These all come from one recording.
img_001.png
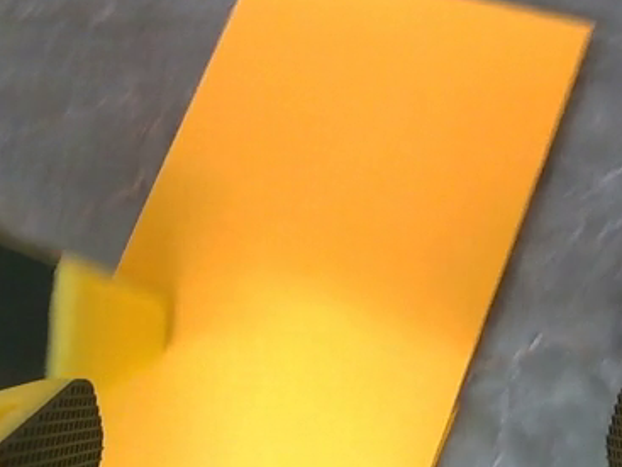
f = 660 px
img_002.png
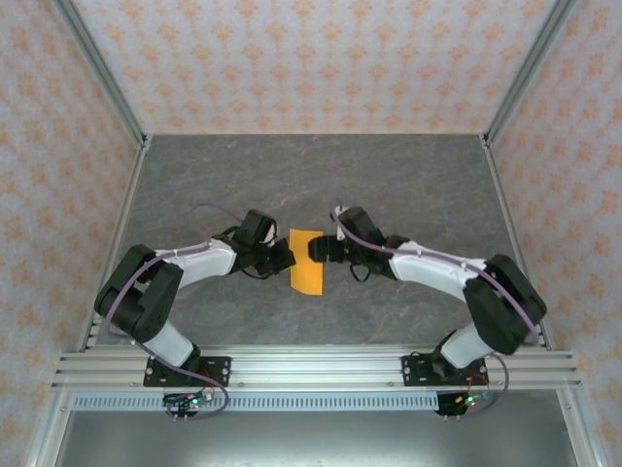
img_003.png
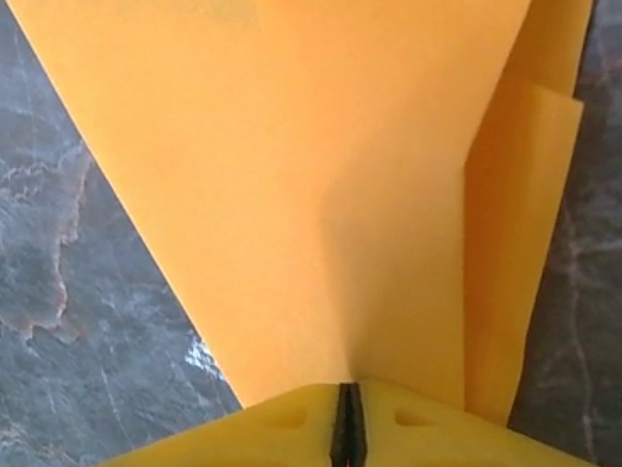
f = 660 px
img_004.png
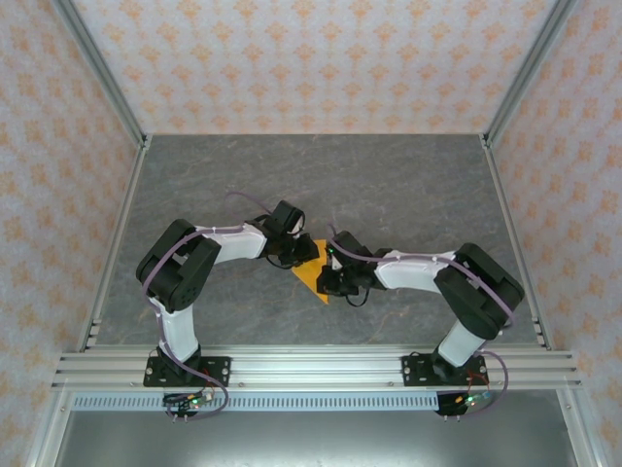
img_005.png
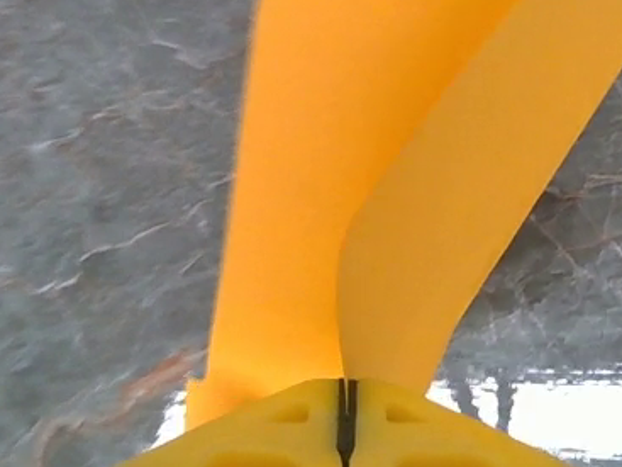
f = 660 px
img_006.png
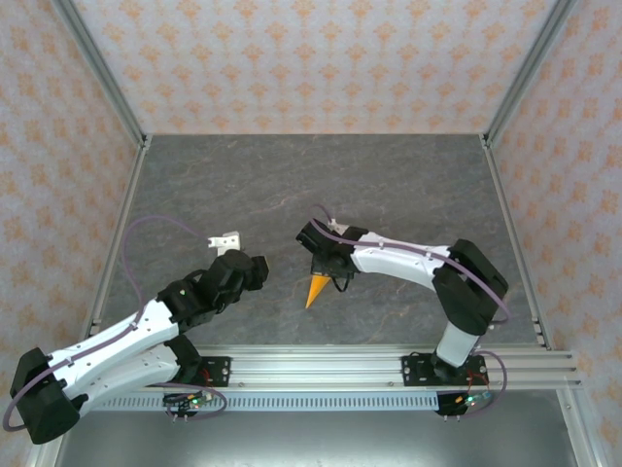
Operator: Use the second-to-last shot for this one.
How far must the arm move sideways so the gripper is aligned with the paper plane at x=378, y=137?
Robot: right: 0.5 cm
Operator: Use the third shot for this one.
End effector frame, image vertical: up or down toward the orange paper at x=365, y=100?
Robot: up
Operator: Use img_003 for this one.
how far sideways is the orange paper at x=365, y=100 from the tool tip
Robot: right: 0.1 cm
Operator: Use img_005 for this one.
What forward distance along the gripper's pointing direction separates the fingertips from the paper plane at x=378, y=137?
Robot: 5.1 cm
